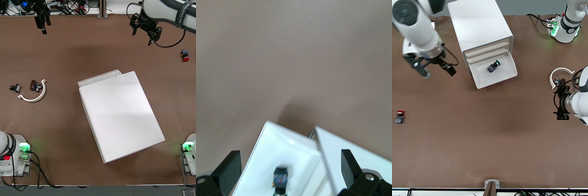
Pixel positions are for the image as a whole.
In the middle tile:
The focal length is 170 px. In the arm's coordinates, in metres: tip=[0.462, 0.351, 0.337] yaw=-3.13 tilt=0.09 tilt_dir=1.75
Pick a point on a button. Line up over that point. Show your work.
Button: at (280, 177)
Spot straight below the gripper: (295, 87)
Error right in the image: about -0.041 m
Error up in the image: about -0.210 m
Image right, in the arm's axes = (cos(yaw), sin(yaw)) = (cos(-3.13), sin(-3.13)) = (-1.000, -0.012)
Image up, in the arm's axes = (-sin(yaw), cos(yaw)) = (0.012, -1.000)
Move = error right * image right + error up * image up = -0.041 * (-1.000, -0.012) + (-0.210) * (0.012, -1.000) = (0.038, 0.210) m
New position = tip + move = (0.462, 0.351) + (0.038, 0.210) = (0.500, 0.561) m
Length of the move = sqrt(0.038^2 + 0.210^2) = 0.213 m
Already lined up (within 0.02 m)? 0.213 >= 0.02, so no
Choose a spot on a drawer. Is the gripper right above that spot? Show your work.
Drawer: at (293, 145)
Spot straight below the gripper: (295, 87)
Error right in the image: about -0.009 m
Error up in the image: about -0.136 m
Image right, in the arm's axes = (cos(yaw), sin(yaw)) = (cos(-3.13), sin(-3.13)) = (-1.000, -0.012)
Image up, in the arm's axes = (-sin(yaw), cos(yaw)) = (0.012, -1.000)
Move = error right * image right + error up * image up = -0.009 * (-1.000, -0.012) + (-0.136) * (0.012, -1.000) = (0.007, 0.136) m
New position = tip + move = (0.462, 0.351) + (0.007, 0.136) = (0.469, 0.487) m
Length of the move = sqrt(0.007^2 + 0.136^2) = 0.136 m
Lined up (within 0.02 m)? 0.136 >= 0.02, so no
